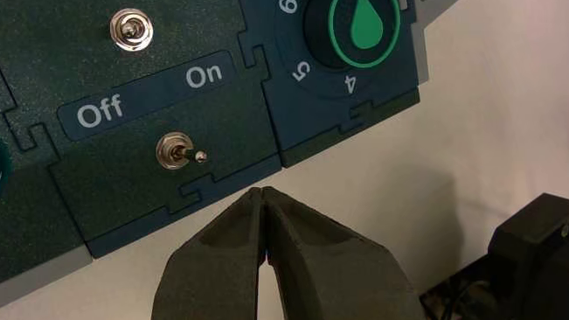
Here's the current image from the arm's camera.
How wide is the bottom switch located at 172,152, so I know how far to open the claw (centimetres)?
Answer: 1.7 cm
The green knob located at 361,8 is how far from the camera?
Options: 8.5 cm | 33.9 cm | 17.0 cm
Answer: 17.0 cm
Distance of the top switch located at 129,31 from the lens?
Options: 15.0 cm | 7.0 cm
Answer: 15.0 cm
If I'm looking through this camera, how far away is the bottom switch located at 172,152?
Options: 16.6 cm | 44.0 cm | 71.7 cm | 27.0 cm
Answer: 16.6 cm
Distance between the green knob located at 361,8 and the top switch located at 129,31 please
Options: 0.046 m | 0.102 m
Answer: 0.102 m
